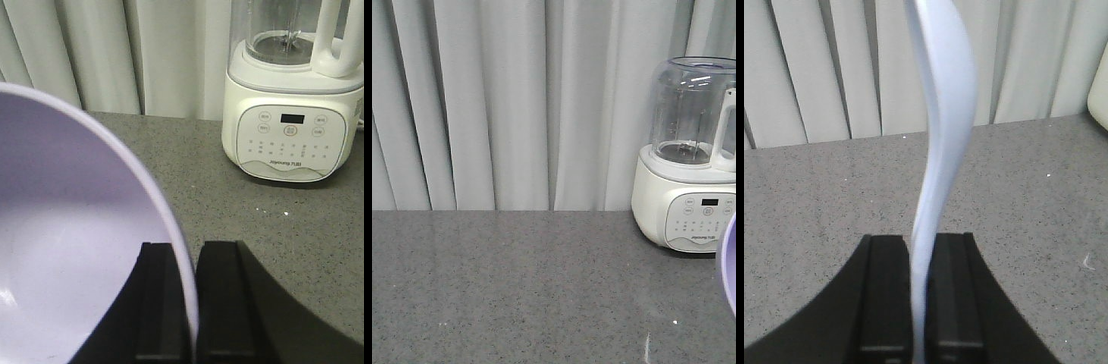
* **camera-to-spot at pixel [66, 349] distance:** 6.1 inches
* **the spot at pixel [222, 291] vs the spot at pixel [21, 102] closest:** The spot at pixel [222, 291]
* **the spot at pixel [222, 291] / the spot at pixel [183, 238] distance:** 0.6 inches
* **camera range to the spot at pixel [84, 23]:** 27.5 inches
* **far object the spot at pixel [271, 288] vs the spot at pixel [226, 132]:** The spot at pixel [226, 132]
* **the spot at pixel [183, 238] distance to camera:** 3.9 inches
